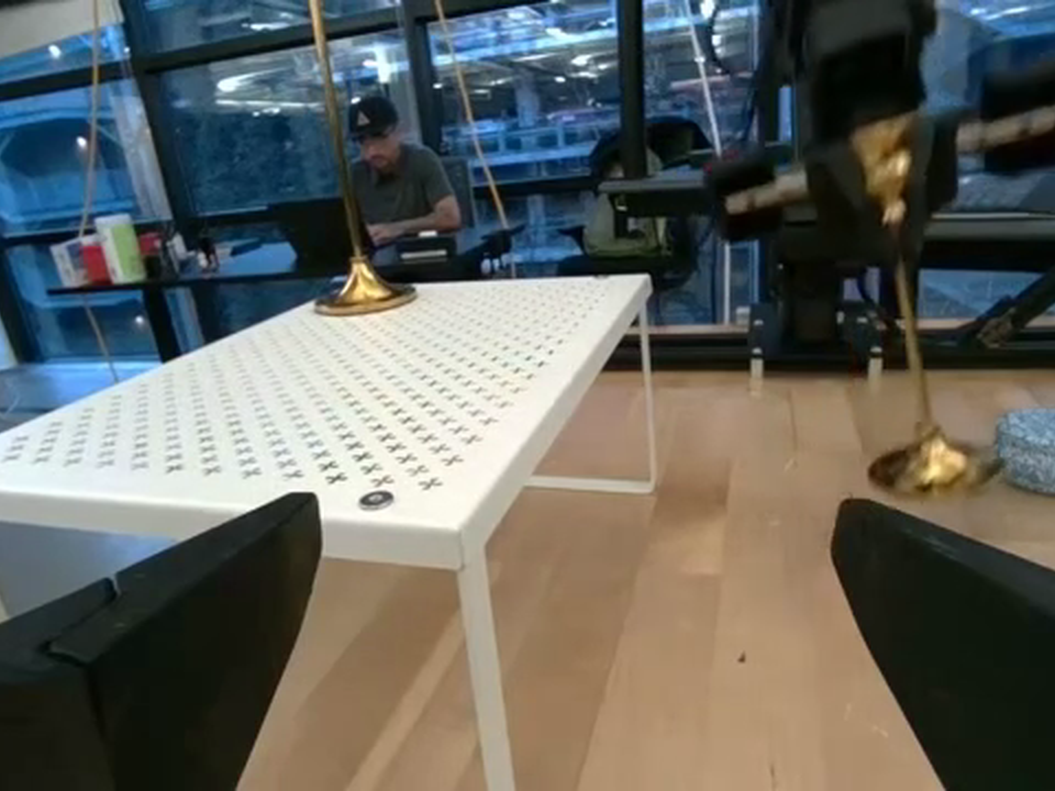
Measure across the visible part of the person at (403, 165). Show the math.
True span ≈ 35.3 cm
Opposite edges: (352, 181), (436, 155)
Span in pixels = √((436 - 352)² + (181 - 155)²) = 88 px
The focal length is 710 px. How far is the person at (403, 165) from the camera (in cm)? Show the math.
Distance = focal length × true span / span in pixels = 710 × 35.3 / 88 = 284.8 cm
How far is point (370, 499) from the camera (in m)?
0.203
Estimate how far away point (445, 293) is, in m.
0.479
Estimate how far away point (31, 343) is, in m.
3.926
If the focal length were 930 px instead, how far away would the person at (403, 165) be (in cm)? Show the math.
Distance = focal length × true span / span in pixels = 930 × 35.3 / 88 = 373.1 cm
